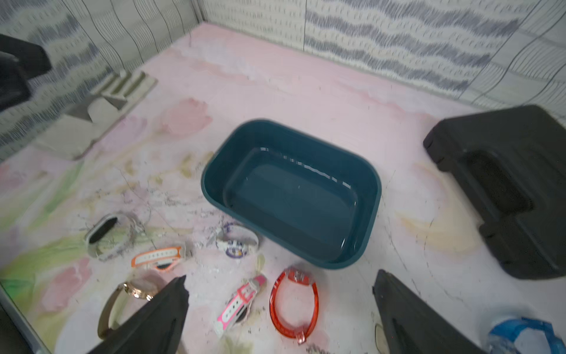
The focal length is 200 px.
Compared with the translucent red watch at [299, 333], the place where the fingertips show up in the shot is higher.
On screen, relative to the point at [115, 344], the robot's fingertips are higher.
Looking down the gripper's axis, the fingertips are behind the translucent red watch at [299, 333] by 77 mm.
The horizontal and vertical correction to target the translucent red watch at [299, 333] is 24 mm right and 192 mm down.
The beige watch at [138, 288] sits 281 mm from the camera.
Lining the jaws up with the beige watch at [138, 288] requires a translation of 202 mm left and 173 mm down.
